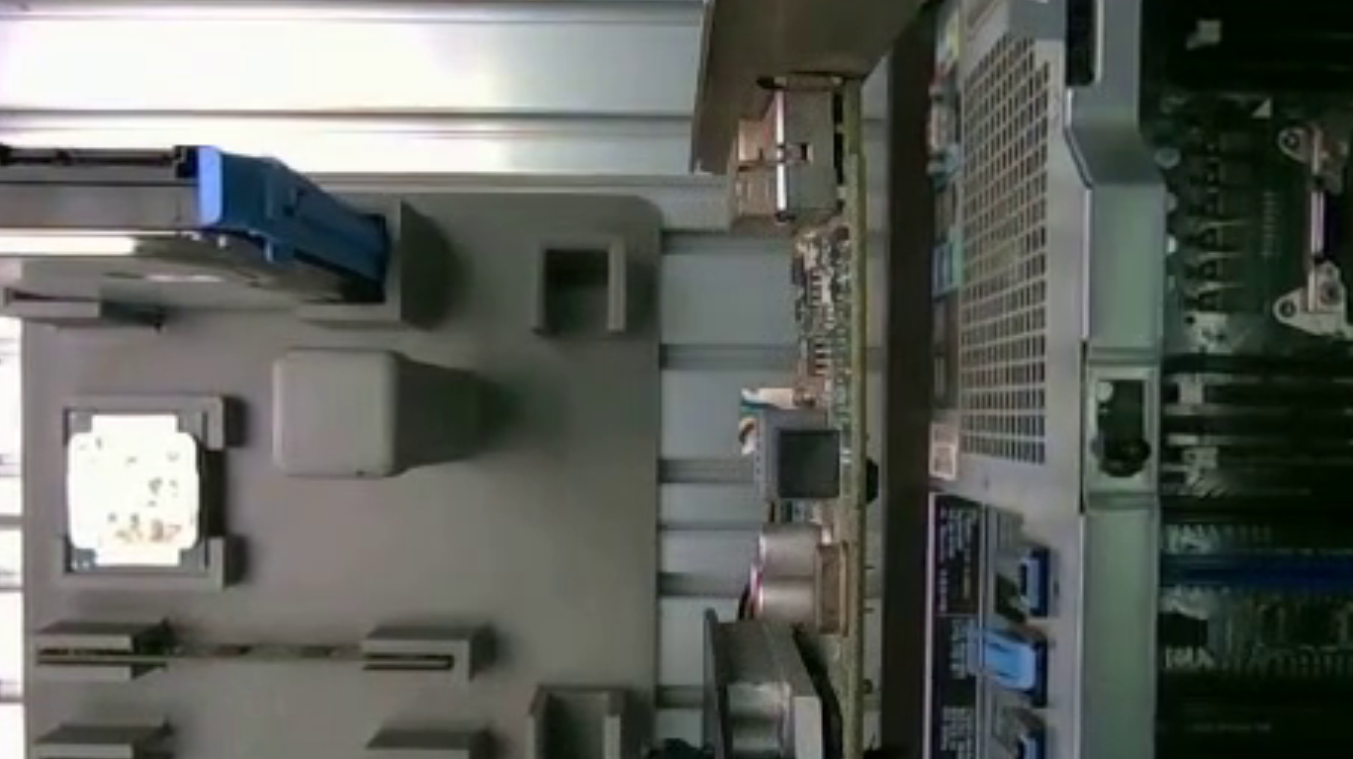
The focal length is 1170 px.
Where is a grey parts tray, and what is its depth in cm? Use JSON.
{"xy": [342, 541], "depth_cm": 39.8}
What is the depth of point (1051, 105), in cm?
25.8
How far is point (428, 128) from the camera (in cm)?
40.0
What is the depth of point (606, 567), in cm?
40.1
